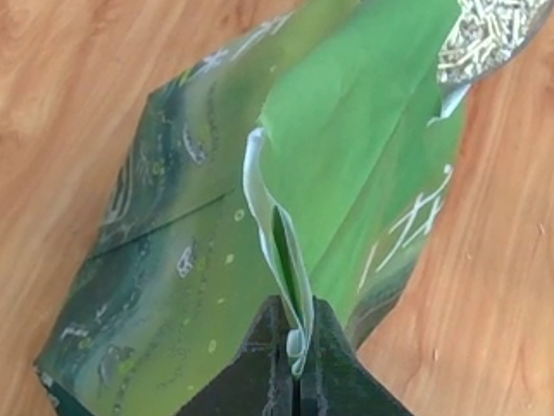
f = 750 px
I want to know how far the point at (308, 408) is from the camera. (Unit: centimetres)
approximately 9.1 cm
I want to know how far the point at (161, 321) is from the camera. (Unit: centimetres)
approximately 23.6 cm
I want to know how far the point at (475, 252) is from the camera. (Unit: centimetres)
approximately 47.0 cm
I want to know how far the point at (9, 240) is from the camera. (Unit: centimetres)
approximately 41.8 cm
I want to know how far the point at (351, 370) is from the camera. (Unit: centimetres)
approximately 10.3 cm
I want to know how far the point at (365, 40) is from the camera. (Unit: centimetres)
approximately 16.2 cm
